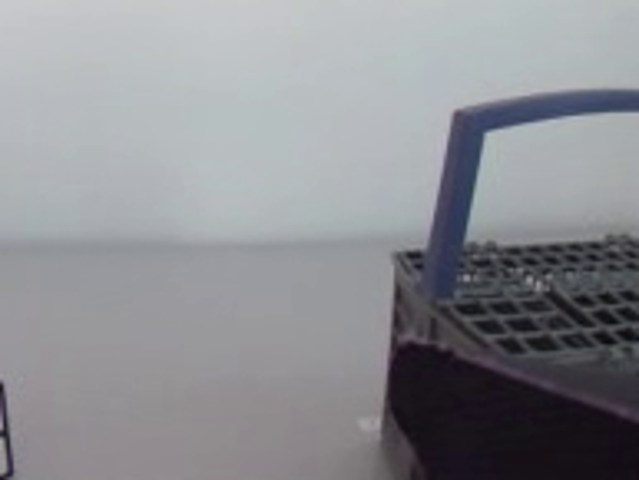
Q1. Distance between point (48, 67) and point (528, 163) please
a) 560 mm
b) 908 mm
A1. a

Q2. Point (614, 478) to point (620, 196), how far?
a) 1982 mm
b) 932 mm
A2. b

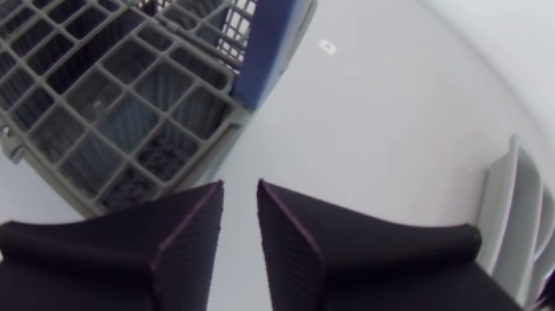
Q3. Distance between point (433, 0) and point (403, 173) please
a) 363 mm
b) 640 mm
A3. a

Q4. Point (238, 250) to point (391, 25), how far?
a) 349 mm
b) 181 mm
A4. a

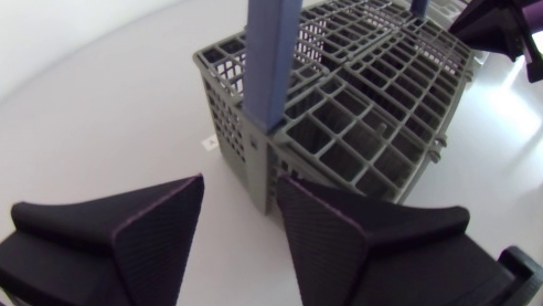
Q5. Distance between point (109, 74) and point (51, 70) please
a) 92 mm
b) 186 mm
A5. b

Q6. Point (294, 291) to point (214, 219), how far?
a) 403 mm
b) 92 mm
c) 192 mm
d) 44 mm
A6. b

